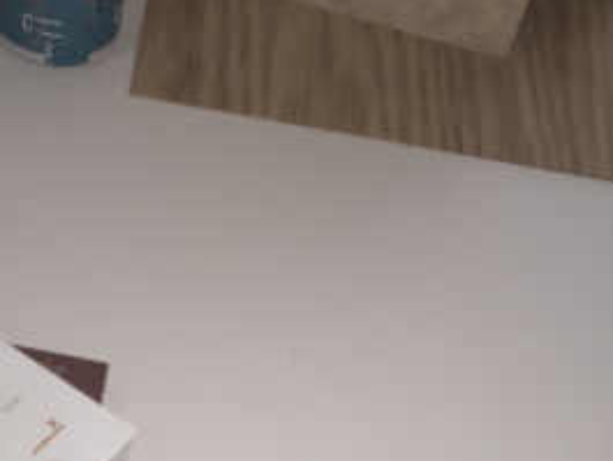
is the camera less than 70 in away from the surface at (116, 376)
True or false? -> True
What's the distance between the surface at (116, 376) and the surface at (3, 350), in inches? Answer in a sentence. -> From the surface at (116, 376) to the surface at (3, 350) it is 3.6 in.
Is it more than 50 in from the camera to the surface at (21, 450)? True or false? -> False
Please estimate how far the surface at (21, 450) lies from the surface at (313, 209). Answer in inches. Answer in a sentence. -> The surface at (21, 450) and the surface at (313, 209) sit about 11.9 in from each other.
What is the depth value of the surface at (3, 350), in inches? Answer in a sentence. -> Along the camera's viewing axis, the surface at (3, 350) is 30.0 in out.
